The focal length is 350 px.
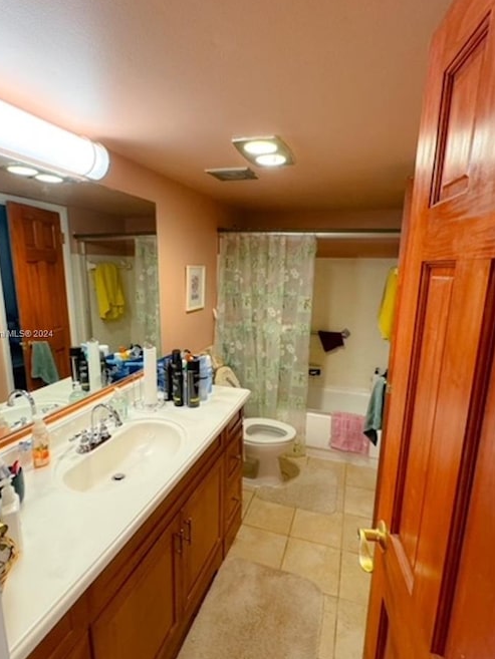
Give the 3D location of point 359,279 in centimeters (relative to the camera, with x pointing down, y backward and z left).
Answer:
(-49, -346, -112)

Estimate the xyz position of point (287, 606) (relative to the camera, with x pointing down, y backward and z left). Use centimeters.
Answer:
(135, -167, -20)

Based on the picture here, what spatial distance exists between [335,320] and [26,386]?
2.88m

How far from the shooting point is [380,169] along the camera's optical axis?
196 centimetres

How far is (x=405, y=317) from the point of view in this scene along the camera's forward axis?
81cm

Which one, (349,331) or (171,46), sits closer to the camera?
(171,46)

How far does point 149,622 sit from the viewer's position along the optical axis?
3.85 feet

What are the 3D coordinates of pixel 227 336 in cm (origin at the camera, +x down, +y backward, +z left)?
(6, -298, 17)

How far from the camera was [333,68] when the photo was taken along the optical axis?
3.22ft

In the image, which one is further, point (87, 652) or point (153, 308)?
point (153, 308)

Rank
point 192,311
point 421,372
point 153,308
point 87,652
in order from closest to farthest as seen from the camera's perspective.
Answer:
point 421,372
point 87,652
point 153,308
point 192,311

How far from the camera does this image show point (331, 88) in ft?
3.58

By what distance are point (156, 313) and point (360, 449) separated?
6.64 feet

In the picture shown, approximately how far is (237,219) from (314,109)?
212 centimetres

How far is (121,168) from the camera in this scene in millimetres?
1759

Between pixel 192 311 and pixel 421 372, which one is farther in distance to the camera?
pixel 192 311

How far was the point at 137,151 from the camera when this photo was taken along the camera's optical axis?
1.69 meters

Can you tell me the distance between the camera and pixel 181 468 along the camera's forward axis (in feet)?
4.21

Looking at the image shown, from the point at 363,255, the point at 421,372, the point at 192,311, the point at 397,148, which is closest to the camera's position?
the point at 421,372

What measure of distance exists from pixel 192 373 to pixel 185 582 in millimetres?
932

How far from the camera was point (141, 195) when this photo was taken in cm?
192

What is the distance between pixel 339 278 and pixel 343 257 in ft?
0.69

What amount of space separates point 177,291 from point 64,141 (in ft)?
3.61
